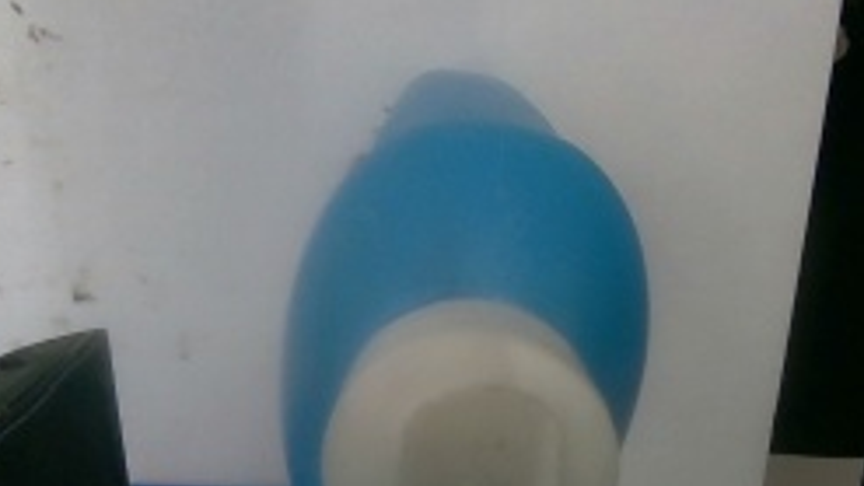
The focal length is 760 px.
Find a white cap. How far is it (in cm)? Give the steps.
Pixel: (470, 438)
Opposite edges: (327, 445), (617, 445)
Size in pixels = 617 − 327 = 290 px
Real size ≈ 3.1 cm
Depth = focal length × real size ÷ size in pixels = 760 × 3.1 ÷ 290 = 8.1 cm
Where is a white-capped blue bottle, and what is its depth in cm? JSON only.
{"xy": [470, 298], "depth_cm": 8.9}
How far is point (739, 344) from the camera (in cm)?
27.4
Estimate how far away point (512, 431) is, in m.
0.077
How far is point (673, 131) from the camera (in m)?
0.252
